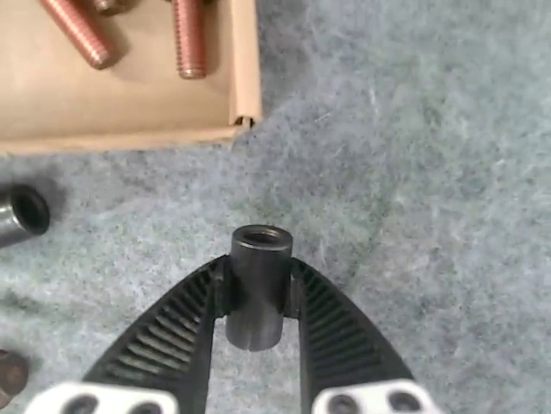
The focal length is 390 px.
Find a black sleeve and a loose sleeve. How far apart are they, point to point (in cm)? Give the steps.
Black sleeve: at (259, 279), depth ≈ 11.3 cm
Loose sleeve: at (21, 216), depth ≈ 12.9 cm
Gap in the image plane ≈ 8.1 cm
Depth gap = 12.9 - 11.3 = 1.6 cm
Straight-line distance = √(gap in the image plane² + depth gap²) = √(8.1² + 1.6²) = 8.3 cm
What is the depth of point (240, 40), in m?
0.093
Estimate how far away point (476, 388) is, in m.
0.147
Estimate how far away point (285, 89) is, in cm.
13.4
